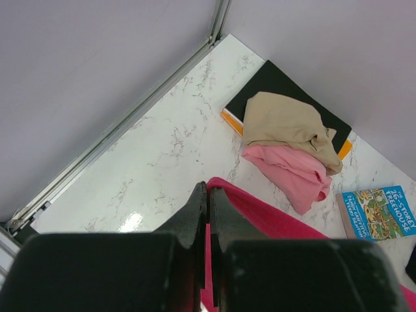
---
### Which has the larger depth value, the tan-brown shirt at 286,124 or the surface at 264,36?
the surface at 264,36

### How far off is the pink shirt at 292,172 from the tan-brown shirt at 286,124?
11.3 cm

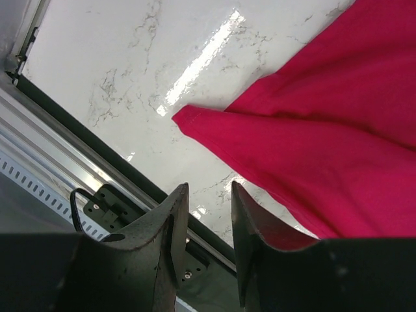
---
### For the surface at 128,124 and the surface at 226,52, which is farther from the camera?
the surface at 128,124

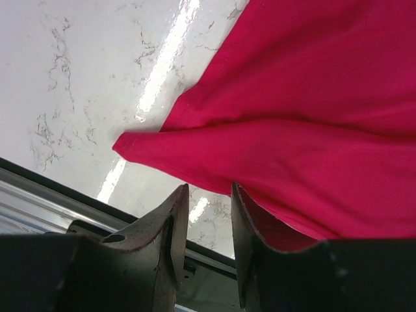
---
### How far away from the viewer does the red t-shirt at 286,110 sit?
26.0 cm

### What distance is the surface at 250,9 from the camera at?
21.4 cm

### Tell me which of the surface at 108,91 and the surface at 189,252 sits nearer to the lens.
the surface at 108,91

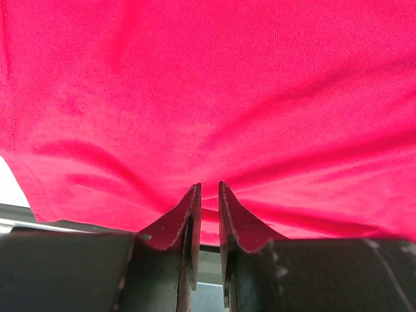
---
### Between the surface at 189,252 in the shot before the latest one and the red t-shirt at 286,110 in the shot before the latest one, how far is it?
25.5 cm

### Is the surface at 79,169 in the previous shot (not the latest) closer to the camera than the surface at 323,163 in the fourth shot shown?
nope

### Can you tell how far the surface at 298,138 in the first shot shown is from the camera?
57.0 cm

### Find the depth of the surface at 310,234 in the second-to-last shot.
34.6 cm

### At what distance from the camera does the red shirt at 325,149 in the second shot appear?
27.8 cm

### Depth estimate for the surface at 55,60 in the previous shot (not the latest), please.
24.7 cm

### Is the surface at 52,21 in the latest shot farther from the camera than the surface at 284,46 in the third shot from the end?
nope

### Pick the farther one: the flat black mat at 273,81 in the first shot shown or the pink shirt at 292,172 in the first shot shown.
the flat black mat

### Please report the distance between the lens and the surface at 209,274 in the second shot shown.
39.6 cm

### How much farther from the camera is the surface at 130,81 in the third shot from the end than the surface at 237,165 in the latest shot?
6.4 cm

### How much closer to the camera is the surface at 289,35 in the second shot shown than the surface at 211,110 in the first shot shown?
42.7 cm

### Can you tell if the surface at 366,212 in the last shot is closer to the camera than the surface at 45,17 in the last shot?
nope

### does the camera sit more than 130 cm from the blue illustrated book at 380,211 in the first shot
nope

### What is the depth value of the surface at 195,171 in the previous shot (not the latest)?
30.2 cm

